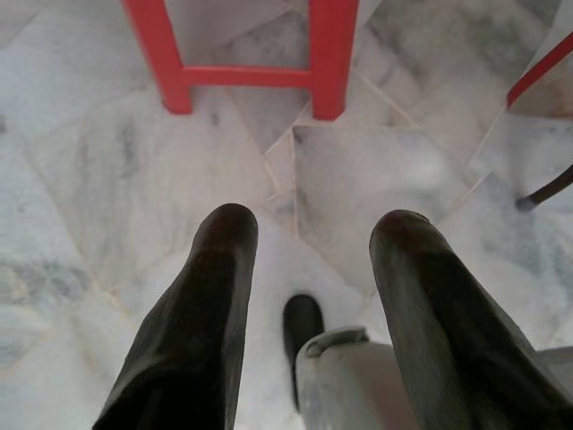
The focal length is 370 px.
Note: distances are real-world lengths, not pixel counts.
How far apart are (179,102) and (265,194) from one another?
0.222 meters

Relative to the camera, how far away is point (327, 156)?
2.220 ft

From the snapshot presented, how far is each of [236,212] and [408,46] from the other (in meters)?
0.738

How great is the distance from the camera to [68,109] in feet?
2.266

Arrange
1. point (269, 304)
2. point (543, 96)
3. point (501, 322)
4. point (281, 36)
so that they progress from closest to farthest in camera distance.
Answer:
1. point (501, 322)
2. point (543, 96)
3. point (269, 304)
4. point (281, 36)

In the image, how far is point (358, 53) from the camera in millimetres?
710

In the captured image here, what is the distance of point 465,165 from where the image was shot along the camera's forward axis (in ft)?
2.224

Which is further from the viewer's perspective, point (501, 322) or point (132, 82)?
point (132, 82)

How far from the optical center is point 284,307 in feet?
2.092

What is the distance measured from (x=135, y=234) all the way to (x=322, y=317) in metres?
0.365

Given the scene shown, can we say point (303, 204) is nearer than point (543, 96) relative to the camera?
No

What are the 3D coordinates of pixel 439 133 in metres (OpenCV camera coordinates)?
(0.281, -0.151, 0.685)

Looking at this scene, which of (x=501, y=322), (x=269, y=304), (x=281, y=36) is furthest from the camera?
(x=281, y=36)

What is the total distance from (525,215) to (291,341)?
483 millimetres

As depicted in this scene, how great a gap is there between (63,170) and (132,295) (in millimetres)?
268

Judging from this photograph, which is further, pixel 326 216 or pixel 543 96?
pixel 326 216

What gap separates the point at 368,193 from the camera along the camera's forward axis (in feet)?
2.190

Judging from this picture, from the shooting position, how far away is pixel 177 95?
2.031 ft

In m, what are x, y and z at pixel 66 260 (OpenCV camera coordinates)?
(-0.400, 0.084, 0.650)

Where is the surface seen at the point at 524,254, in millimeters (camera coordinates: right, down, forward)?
(425, 75, 657)

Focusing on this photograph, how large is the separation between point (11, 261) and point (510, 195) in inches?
36.08

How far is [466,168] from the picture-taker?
677 mm

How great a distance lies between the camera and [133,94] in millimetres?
693
